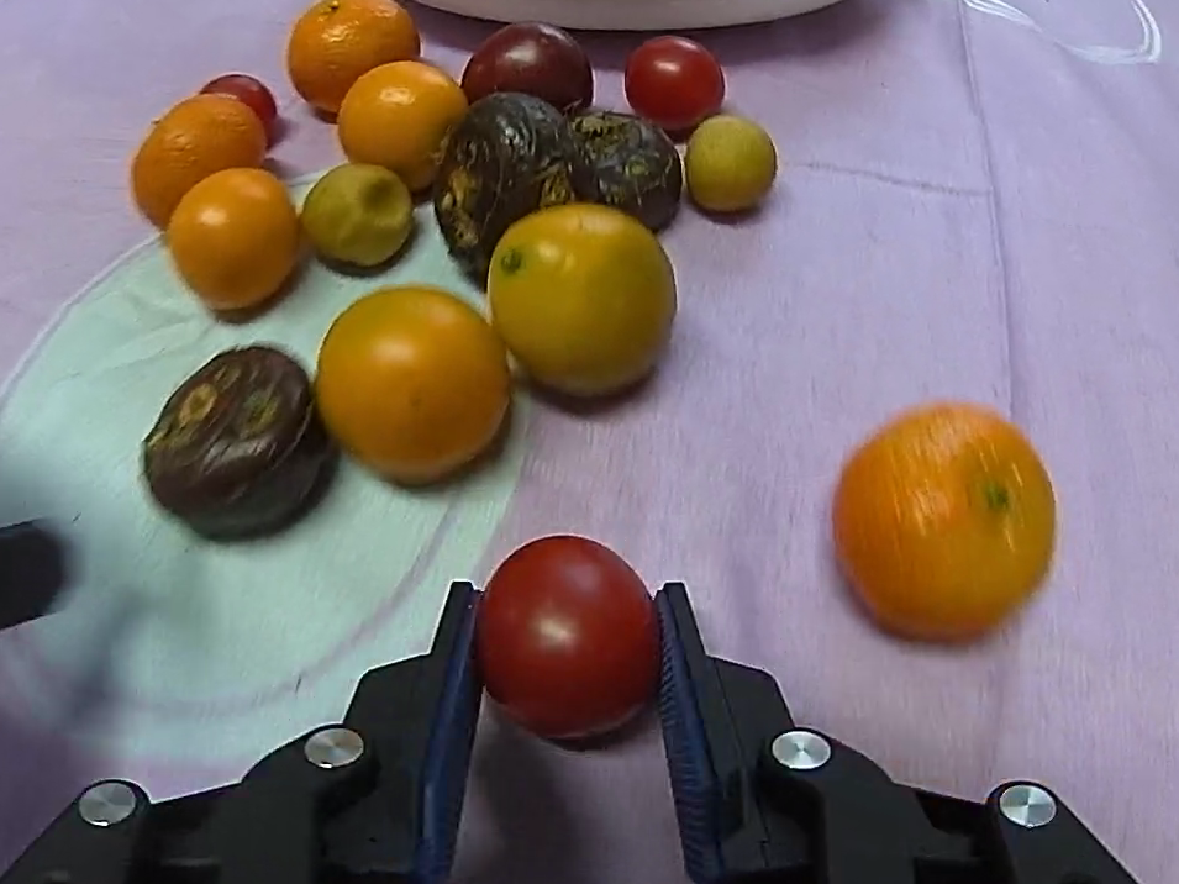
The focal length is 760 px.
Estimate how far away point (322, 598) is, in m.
0.141
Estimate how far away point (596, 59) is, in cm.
24.9
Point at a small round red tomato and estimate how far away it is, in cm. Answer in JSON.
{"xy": [567, 638], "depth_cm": 10.2}
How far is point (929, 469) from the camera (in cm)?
11.9
